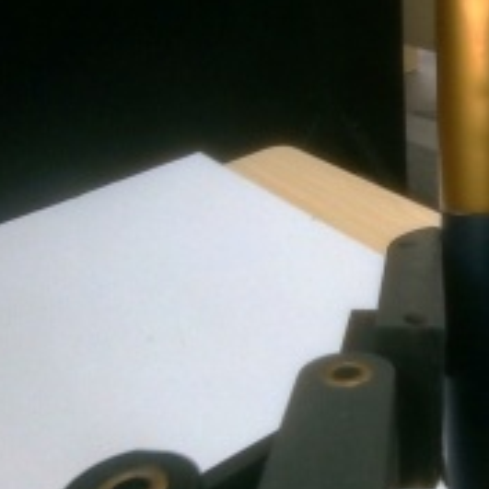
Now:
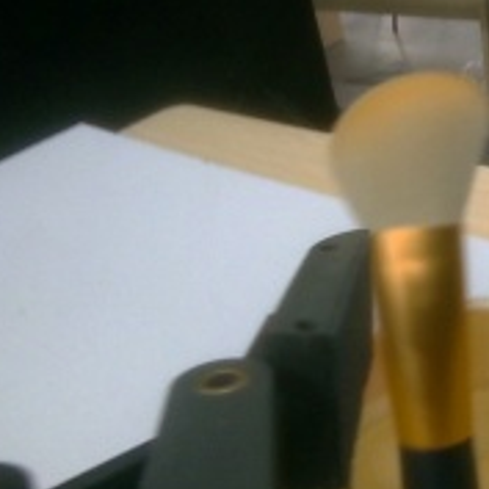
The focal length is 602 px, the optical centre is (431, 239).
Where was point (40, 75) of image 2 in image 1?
[152, 83]
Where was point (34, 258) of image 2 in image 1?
[158, 286]
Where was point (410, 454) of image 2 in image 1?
moved
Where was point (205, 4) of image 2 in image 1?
[308, 35]
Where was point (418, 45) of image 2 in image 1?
out of view
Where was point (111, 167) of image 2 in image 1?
[227, 205]
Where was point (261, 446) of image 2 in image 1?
on the gripper
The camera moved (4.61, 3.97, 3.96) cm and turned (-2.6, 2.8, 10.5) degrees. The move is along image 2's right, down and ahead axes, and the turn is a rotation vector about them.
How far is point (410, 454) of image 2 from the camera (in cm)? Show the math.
Same point in image 1: it moved, so can't triangulate
Depth by eye: about 10.2 cm
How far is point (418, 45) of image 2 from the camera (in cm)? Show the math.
Same point in image 1: out of view, so can't triangulate
Depth by eye: about 272.8 cm
